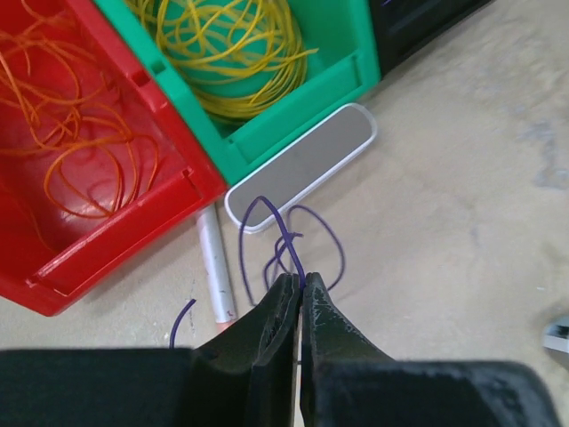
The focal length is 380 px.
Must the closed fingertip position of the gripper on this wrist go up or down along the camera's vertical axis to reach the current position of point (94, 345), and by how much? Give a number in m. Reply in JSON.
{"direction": "down", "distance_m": 0.055}

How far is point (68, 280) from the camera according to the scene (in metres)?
0.21

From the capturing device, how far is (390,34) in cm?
23.2

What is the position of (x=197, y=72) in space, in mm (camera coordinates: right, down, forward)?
(-55, -90, 252)

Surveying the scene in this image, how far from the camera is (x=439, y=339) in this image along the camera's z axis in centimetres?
25.5

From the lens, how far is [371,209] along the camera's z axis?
0.27 m

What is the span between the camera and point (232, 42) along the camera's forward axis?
255mm

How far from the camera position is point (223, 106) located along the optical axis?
25.6 cm

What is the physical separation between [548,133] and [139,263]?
0.32 meters

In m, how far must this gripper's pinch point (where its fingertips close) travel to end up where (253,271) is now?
0.11

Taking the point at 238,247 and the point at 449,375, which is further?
the point at 238,247

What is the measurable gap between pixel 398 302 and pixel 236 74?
18.7 centimetres

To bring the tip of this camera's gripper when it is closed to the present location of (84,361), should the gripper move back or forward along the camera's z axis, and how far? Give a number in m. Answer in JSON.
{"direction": "back", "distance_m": 0.114}

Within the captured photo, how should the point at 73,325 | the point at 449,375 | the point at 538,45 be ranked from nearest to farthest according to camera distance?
the point at 449,375
the point at 73,325
the point at 538,45

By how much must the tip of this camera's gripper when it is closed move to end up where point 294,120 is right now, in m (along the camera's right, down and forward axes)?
(0.000, -0.082, 0.083)

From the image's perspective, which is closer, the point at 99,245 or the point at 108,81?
the point at 99,245

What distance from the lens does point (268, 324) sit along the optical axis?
0.302 ft

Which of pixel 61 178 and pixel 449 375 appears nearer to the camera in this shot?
pixel 449 375

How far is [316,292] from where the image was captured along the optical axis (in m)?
0.12

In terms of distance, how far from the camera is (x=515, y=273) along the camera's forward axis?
264 mm

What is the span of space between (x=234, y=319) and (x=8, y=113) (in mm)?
190

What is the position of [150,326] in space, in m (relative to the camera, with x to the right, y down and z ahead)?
(-0.083, 0.071, 0.248)

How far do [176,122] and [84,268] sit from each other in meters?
0.09

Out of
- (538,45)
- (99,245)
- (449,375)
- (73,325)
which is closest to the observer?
(449,375)

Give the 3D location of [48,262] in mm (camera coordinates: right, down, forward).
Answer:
(-121, 26, 208)

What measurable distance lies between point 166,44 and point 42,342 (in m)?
0.20

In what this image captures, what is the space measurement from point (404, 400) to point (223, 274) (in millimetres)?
224
